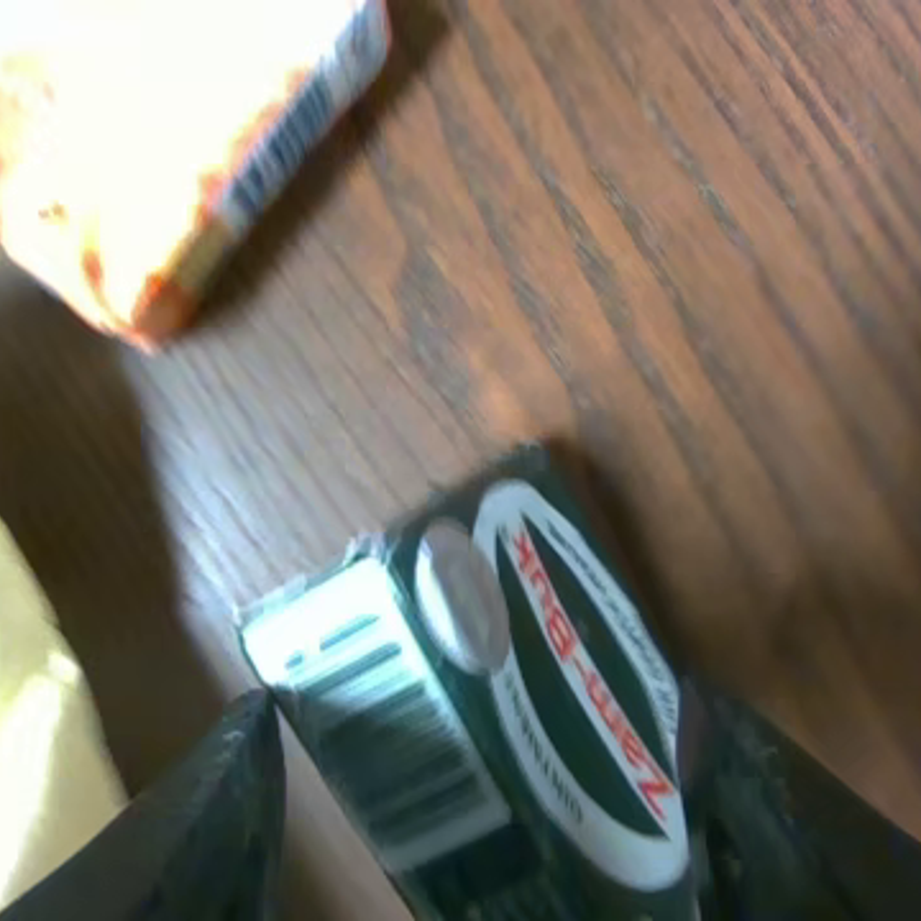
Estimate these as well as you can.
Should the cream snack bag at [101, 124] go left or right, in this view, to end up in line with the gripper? right
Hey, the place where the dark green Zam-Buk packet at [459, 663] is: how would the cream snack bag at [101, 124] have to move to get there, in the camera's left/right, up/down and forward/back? right 54 mm, down 72 mm and back 38 mm
